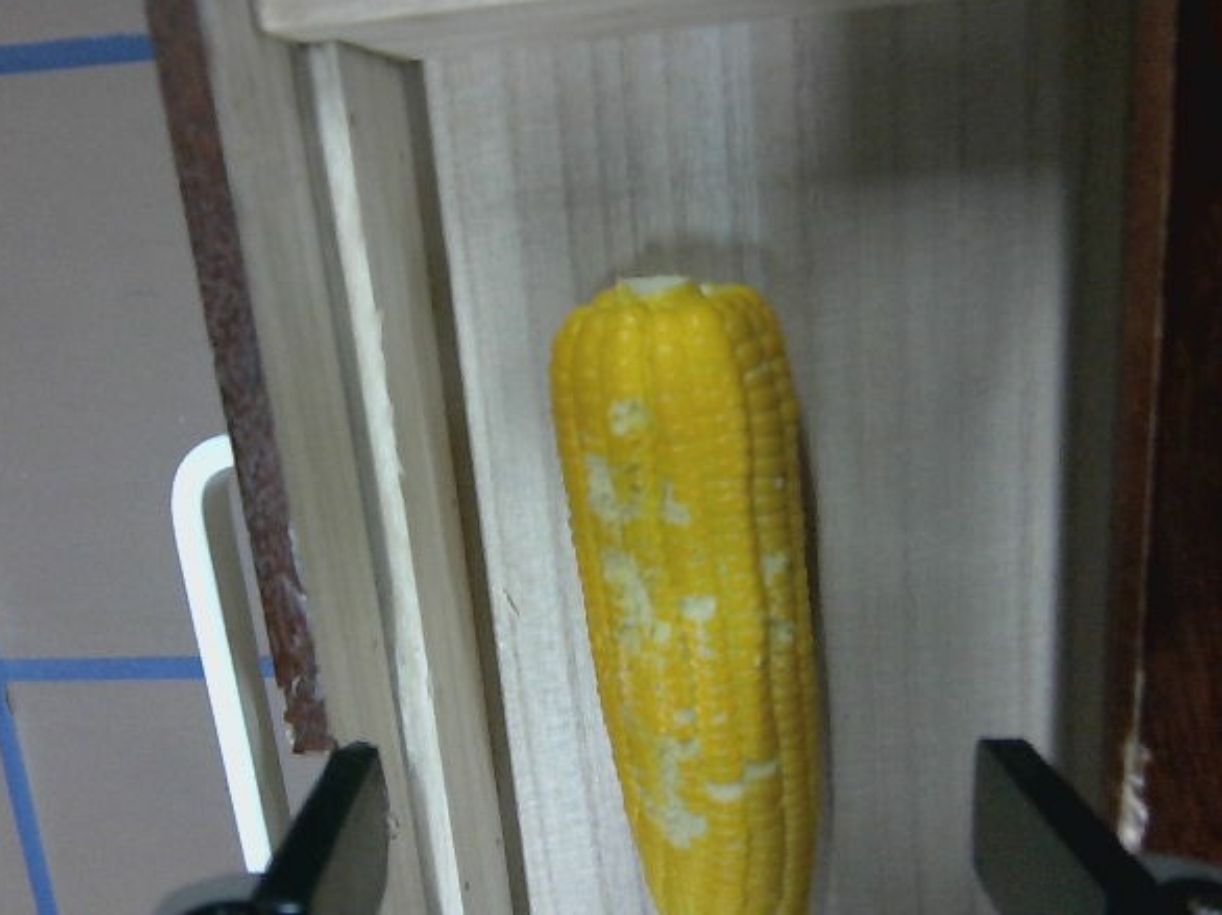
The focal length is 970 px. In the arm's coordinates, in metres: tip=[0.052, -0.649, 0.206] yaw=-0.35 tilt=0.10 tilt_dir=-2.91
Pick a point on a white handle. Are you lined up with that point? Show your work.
White handle: pixel (203, 513)
Where the gripper would land: (673, 660)
Error right in the image ≈ -0.102 m
Error up in the image ≈ 0.030 m
Image right, in the arm's axes = (cos(yaw), sin(yaw)) = (cos(-0.35), sin(-0.35)) = (0.939, -0.343)
Image up, in the arm's axes = (-sin(yaw), cos(yaw)) = (0.343, 0.939)
Move = error right × image right + error up × image up = -0.102 × (0.939, -0.343) + 0.030 × (0.343, 0.939) = (-0.085, 0.063) m
Goal = tip + move = (0.052, -0.649) + (-0.085, 0.063) = (-0.033, -0.586) m
Length of the move = √((-0.085)² + 0.063²) = 0.106 m
Lined up (within 0.02 m)? 0.106 ≥ 0.02, so no
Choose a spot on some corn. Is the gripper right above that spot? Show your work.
Corn: pixel (676, 413)
Where the gripper would land: (673, 660)
Error right in the image ≈ 0.001 m
Error up in the image ≈ 0.053 m
Image right, in the arm's axes = (cos(yaw), sin(yaw)) = (cos(-0.35), sin(-0.35)) = (0.939, -0.343)
Image up, in the arm's axes = (-sin(yaw), cos(yaw)) = (0.343, 0.939)
Move = error right × image right + error up × image up = 0.001 × (0.939, -0.343) + 0.053 × (0.343, 0.939) = (0.019, 0.049) m
Goal = tip + move = (0.052, -0.649) + (0.019, 0.049) = (0.071, -0.600) m
Length of the move = √(0.019² + 0.049²) = 0.053 m
Lined up (within 0.02 m)? 0.053 ≥ 0.02, so no
